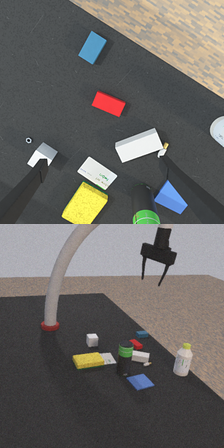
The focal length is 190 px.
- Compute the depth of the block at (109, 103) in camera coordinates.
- Roughly 16.3 inches.
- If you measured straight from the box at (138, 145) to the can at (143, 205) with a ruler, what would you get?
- Roughly 4.9 inches.
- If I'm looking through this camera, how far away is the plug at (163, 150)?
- Roughly 17.5 inches.
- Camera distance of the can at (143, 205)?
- Roughly 16.2 inches.
